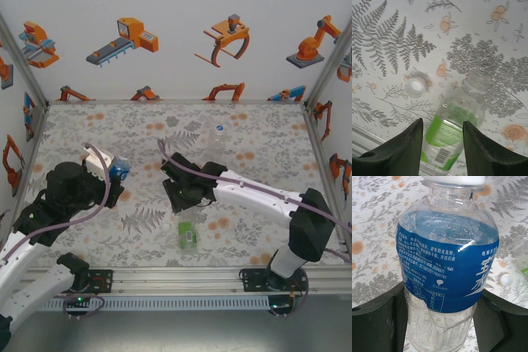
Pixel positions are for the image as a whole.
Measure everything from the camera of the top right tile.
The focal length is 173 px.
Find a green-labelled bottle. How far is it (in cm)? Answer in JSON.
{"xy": [450, 133], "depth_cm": 20.9}
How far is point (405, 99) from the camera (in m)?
0.266
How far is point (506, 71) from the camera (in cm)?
22.4
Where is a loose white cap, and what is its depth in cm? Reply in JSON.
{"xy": [415, 86], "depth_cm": 24.6}
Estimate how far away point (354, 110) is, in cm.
29.1
